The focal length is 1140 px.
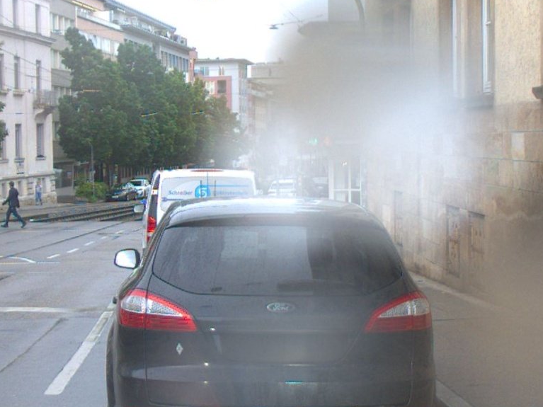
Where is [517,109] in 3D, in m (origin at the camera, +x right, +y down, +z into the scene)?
(2.80, -1.02, 13.08)

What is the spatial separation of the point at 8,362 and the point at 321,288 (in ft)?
18.6

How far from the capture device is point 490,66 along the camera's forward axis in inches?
599

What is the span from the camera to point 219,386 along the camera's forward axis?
5502 millimetres

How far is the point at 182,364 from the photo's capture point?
5585 mm

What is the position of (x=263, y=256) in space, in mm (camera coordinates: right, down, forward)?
(-38, 249, 5604)

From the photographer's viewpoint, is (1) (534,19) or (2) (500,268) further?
(2) (500,268)

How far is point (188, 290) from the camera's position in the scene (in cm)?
563

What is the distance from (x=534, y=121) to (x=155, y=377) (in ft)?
25.9

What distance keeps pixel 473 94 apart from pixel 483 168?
1112 millimetres

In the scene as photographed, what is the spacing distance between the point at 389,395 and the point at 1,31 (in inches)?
2761

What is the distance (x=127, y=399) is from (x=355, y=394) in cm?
112

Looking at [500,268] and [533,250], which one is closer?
[533,250]

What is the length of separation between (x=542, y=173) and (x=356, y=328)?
7086 millimetres

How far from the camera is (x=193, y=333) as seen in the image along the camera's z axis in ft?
17.8

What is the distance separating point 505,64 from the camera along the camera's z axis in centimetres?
1370

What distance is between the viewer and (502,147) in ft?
45.4

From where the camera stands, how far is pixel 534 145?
12541mm

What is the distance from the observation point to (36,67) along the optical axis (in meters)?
79.4

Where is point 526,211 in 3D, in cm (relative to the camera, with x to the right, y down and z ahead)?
(284, 8, 1283)
